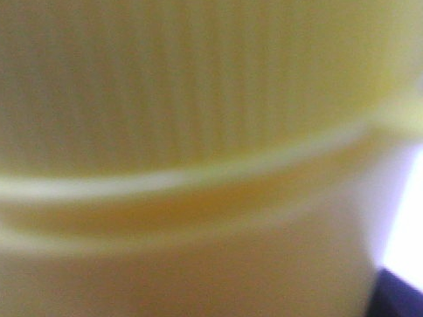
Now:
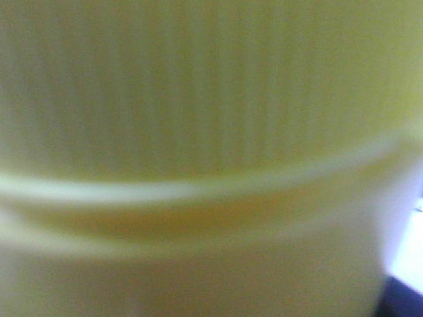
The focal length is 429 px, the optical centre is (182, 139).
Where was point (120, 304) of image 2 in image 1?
on the gripper
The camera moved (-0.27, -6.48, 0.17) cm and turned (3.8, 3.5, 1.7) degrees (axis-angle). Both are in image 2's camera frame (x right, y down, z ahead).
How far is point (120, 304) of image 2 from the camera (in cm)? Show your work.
Match in image 1: it moves with the camera, so can't triangulate
Depth by eye ~ 7.7 cm
